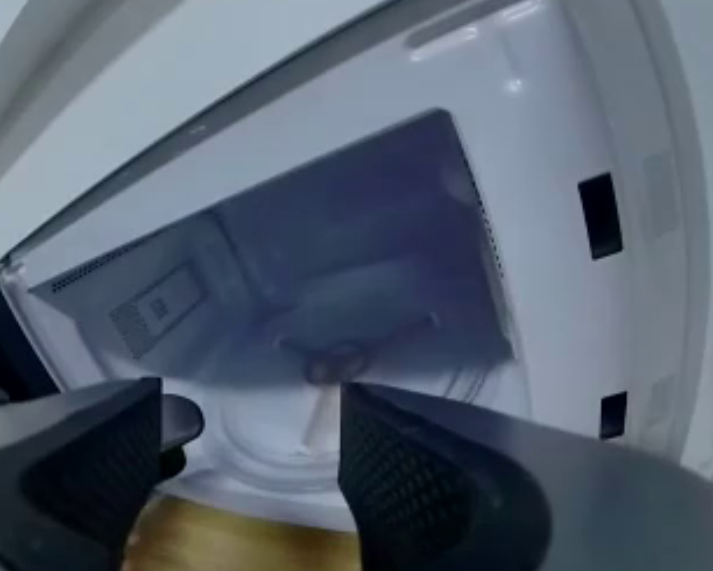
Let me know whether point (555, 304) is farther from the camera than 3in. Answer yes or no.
yes
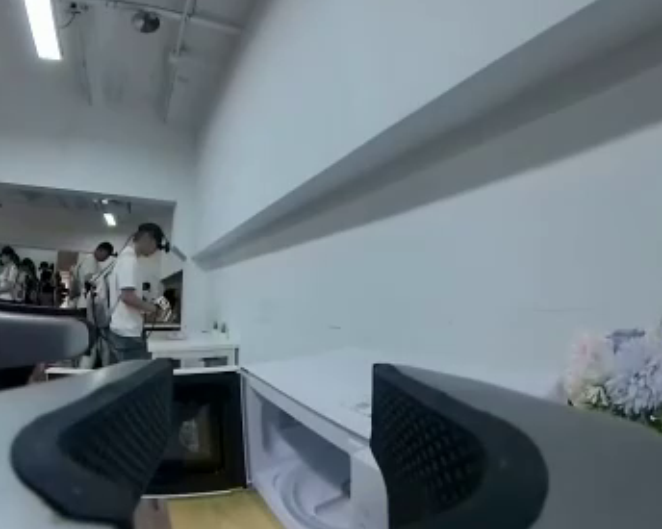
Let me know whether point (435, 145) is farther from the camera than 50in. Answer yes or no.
no
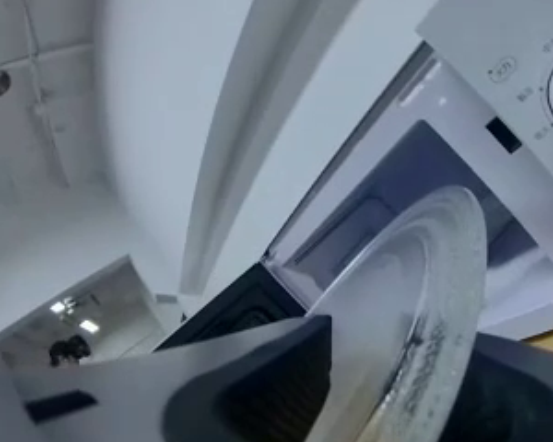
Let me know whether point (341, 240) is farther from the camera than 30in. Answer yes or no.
no
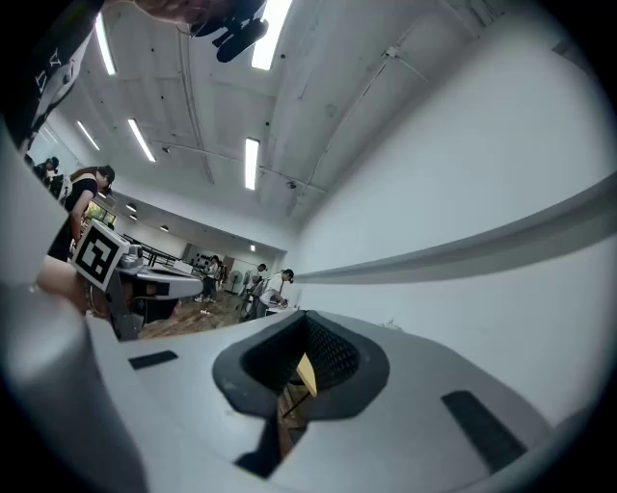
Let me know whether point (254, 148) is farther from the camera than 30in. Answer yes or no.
yes
